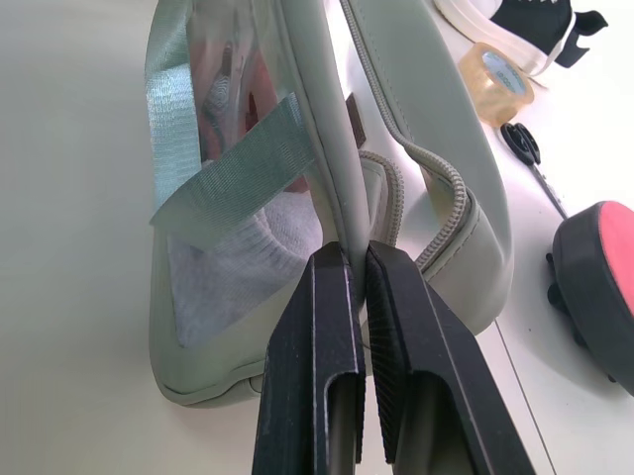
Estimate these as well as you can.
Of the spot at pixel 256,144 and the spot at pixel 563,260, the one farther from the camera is the spot at pixel 563,260.
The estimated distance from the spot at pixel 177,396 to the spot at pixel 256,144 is 0.107 metres.
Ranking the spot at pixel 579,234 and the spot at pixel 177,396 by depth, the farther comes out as the spot at pixel 579,234.
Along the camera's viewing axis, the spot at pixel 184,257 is 0.167 metres out.
